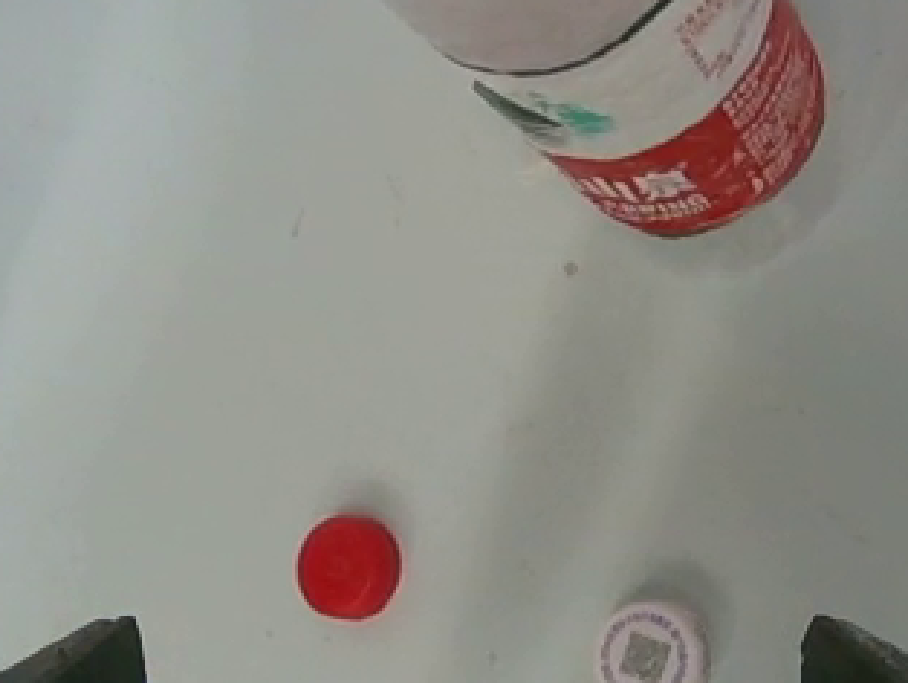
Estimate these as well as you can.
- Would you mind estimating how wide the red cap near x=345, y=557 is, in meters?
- 0.03 metres
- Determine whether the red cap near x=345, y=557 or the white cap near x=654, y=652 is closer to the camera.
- The white cap
